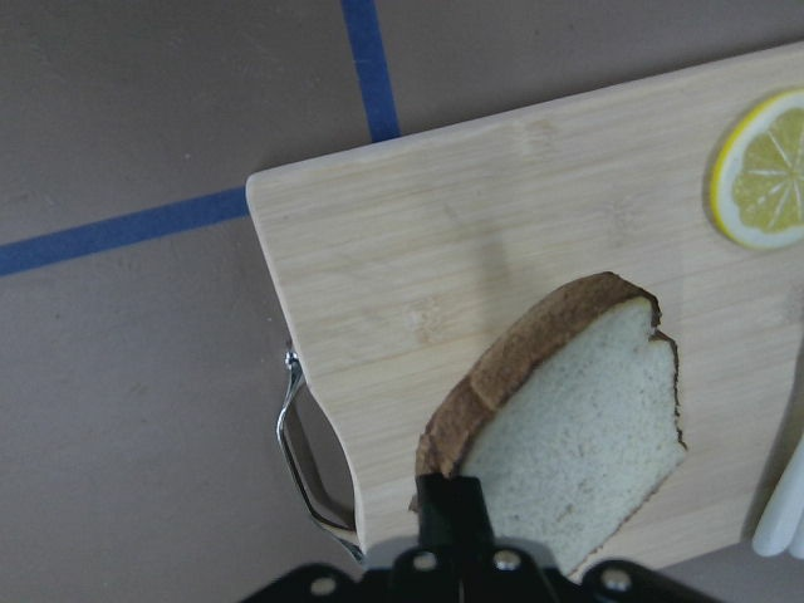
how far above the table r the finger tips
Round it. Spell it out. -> Three inches
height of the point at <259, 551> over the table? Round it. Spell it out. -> Zero inches
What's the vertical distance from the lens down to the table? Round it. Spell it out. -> Eight inches
